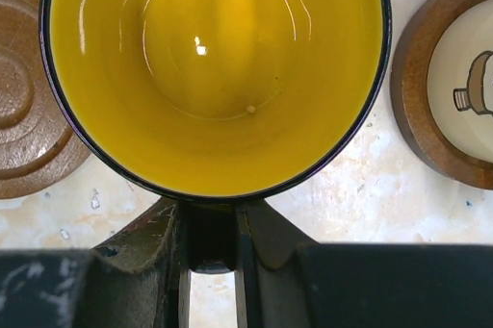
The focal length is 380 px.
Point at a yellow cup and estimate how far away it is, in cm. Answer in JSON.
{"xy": [217, 25], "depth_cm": 13.4}
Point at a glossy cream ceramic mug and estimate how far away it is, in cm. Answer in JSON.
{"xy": [481, 67], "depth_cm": 14.3}
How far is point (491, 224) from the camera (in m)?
0.200
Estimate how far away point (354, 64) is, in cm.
10.7
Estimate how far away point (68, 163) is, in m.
0.184
